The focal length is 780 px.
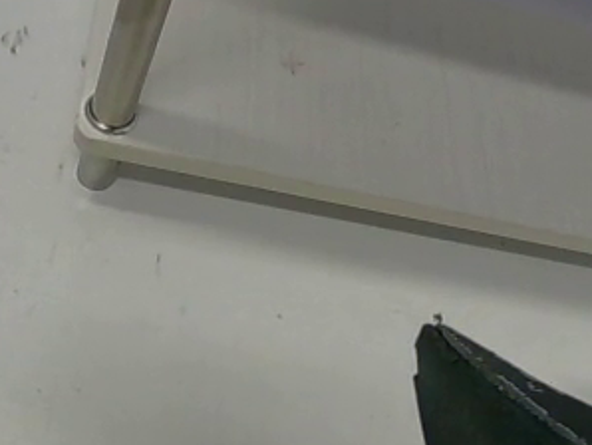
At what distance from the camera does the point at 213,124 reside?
0.464m

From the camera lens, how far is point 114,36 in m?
0.384

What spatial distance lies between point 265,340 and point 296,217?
0.095 metres

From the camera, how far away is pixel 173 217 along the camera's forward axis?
1.633ft

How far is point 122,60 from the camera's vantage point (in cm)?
39.4

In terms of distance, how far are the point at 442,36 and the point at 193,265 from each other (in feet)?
0.823

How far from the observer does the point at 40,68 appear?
0.514 meters

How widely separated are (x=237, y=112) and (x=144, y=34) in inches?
4.18

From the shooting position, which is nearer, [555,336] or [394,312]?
[394,312]

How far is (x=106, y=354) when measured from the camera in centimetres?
43.9

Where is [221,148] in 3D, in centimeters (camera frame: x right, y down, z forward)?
(-4.4, -4.4, 45.7)

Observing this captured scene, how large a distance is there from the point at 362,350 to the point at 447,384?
375 millimetres

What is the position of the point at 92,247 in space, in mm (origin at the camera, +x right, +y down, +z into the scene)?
(-125, 15, 467)

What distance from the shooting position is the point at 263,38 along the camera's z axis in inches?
20.17

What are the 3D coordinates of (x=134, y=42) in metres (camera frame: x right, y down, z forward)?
(-0.080, -0.089, 0.383)

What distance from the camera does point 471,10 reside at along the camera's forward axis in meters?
0.605

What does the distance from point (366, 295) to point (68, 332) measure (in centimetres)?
19.8

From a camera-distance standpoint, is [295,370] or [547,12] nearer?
[295,370]

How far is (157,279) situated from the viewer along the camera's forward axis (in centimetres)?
47.3

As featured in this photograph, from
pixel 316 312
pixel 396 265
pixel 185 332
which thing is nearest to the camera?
pixel 185 332

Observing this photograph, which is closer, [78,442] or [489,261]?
[78,442]

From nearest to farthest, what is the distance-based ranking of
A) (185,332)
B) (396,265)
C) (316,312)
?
(185,332) < (316,312) < (396,265)

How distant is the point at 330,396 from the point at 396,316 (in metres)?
0.078
